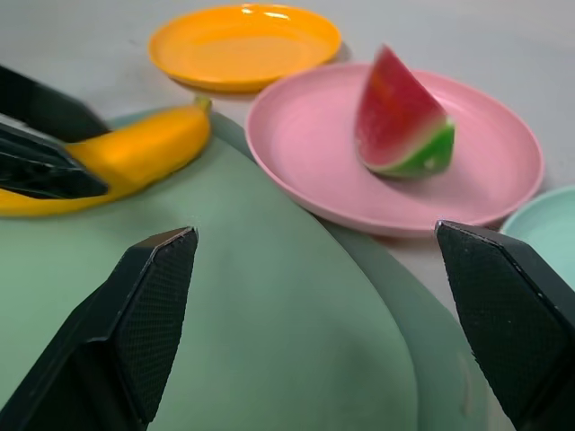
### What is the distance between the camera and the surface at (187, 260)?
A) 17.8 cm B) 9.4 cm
B) 9.4 cm

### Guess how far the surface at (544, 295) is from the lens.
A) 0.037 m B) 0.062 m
B) 0.062 m

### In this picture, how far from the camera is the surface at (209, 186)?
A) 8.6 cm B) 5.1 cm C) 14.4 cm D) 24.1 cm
D) 24.1 cm

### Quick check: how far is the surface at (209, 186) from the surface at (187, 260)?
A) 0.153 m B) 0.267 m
A) 0.153 m

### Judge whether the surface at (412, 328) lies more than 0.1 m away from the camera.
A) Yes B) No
A) Yes

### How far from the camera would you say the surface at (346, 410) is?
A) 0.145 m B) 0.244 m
A) 0.145 m

